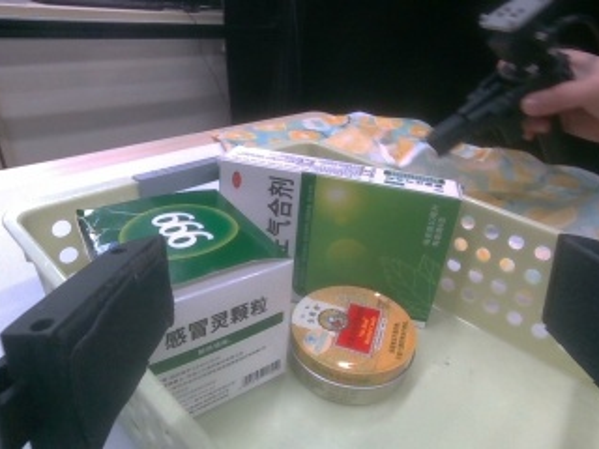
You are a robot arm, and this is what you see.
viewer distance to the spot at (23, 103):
132 cm.
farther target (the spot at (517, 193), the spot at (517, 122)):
The spot at (517, 193).
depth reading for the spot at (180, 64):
161 cm.
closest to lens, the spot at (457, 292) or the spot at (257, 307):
The spot at (257, 307).
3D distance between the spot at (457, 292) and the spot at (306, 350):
12 cm.
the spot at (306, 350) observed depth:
21 cm.
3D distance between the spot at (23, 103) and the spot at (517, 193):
147 cm.
